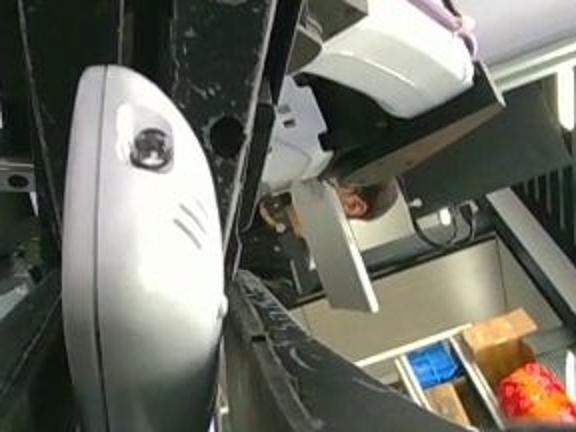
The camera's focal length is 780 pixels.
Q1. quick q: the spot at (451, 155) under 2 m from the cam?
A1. Yes.

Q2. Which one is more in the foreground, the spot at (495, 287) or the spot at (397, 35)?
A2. The spot at (397, 35).

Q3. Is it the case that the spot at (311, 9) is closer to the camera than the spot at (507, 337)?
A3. Yes.

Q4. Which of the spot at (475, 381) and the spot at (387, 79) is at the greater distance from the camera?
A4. The spot at (475, 381).

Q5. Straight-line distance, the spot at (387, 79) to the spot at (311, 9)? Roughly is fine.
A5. 0.14 m.

